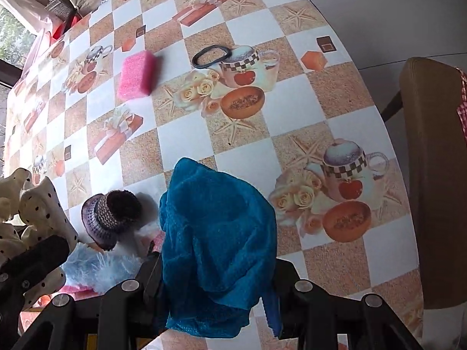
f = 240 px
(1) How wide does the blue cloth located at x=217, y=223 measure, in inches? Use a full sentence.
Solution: The breadth of the blue cloth located at x=217, y=223 is about 1.7 in.
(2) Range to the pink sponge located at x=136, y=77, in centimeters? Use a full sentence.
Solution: In this image, the depth of the pink sponge located at x=136, y=77 is roughly 29.5 cm.
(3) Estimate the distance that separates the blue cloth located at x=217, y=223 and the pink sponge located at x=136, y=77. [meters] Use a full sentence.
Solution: The actual distance between the blue cloth located at x=217, y=223 and the pink sponge located at x=136, y=77 is close to 0.283 m.
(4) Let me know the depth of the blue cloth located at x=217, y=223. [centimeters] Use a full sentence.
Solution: The distance from the camera to the blue cloth located at x=217, y=223 is 9.1 cm.
